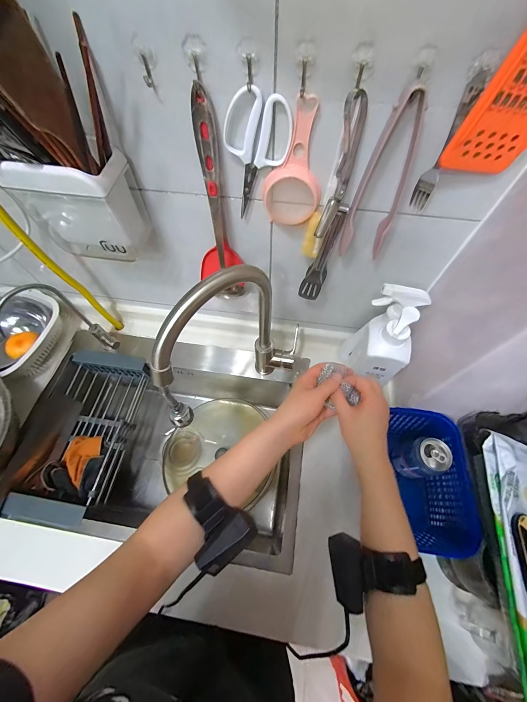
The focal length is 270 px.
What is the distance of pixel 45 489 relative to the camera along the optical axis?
607 millimetres

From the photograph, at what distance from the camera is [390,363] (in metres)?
0.51

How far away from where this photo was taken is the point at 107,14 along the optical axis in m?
0.27

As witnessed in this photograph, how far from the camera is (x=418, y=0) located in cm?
25.4

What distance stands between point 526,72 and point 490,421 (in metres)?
0.52

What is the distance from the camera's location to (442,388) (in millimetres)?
445

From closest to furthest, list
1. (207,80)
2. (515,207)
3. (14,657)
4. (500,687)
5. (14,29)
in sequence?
(14,657)
(14,29)
(207,80)
(515,207)
(500,687)

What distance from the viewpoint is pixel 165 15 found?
26.9 centimetres

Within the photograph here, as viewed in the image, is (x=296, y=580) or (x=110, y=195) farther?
(x=296, y=580)

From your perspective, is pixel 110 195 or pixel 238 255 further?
pixel 238 255

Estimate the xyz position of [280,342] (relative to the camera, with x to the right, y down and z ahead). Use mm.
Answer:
(46, -23, 726)

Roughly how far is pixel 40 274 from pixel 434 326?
3.259 ft

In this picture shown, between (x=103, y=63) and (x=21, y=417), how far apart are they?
0.70 metres

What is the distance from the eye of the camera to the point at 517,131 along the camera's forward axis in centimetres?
28.8

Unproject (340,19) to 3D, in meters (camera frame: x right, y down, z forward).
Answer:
(0.075, -0.322, 0.265)

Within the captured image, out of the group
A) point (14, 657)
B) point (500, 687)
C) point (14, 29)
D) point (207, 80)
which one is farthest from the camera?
point (500, 687)

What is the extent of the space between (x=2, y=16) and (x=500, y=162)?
497 millimetres

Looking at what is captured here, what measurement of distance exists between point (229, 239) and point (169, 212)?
10.8cm

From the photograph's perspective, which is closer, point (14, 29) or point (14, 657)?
point (14, 657)

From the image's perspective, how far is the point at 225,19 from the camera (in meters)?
0.26

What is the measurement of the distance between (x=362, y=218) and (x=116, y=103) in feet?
1.18

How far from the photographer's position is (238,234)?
18.92 inches

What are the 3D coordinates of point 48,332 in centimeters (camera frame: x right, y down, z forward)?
(-51.6, -4.4, 65.4)
